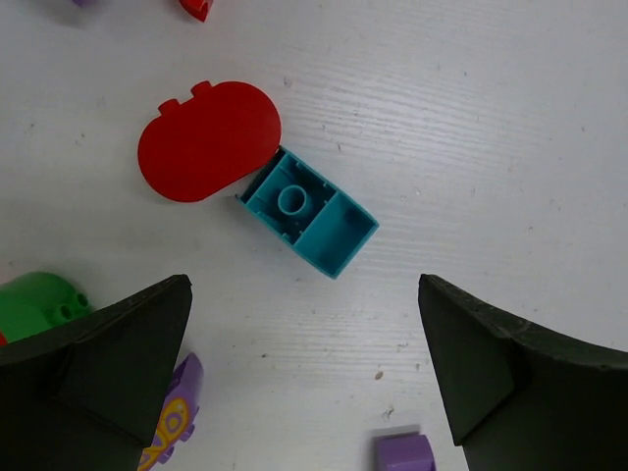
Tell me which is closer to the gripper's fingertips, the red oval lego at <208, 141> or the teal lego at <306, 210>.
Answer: teal lego
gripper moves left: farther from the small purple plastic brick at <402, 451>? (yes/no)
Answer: yes
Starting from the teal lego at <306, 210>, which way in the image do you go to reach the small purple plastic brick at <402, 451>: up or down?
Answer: down
